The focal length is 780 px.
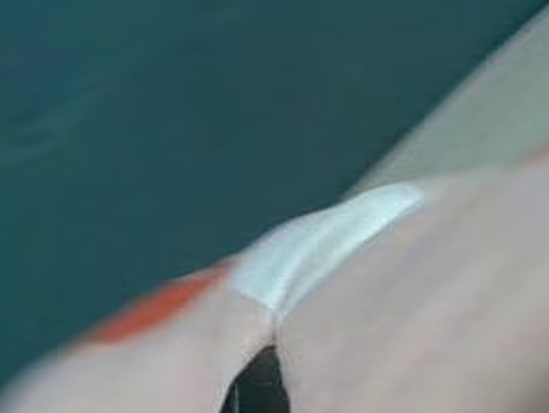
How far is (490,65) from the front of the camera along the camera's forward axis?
37.10 inches

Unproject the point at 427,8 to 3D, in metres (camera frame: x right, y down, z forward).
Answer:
(0.170, -0.220, 0.892)

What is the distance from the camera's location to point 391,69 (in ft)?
2.873

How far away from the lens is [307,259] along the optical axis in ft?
0.446

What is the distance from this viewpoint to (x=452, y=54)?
3.005 feet

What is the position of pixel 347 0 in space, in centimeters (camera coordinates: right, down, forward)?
(7.6, -21.7, 84.4)

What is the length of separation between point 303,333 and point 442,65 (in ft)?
2.801

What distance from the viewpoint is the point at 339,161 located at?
33.54 inches

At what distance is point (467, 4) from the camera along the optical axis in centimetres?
92.1

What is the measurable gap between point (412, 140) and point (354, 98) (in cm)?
9.0

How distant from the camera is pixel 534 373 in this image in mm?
82

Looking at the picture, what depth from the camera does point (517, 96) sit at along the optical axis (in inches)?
35.02

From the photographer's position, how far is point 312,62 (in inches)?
32.66

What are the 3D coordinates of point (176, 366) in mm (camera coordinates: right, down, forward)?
(-16, 27, 127)
